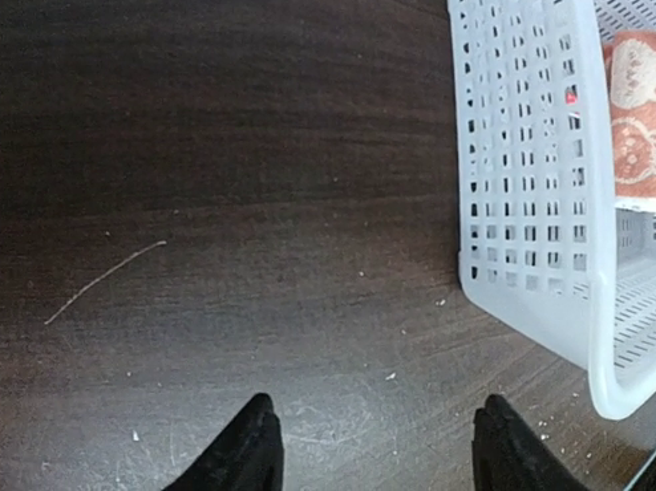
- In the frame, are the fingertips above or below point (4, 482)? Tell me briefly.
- The fingertips appear above point (4, 482) in the frame.
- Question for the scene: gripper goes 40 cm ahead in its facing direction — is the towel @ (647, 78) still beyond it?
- no
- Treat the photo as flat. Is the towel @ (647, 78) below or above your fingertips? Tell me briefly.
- In the photo, the towel @ (647, 78) is above the fingertips.
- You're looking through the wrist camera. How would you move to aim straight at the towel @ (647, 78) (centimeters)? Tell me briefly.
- Roughly 19.7 cm right and 4.3 cm up.
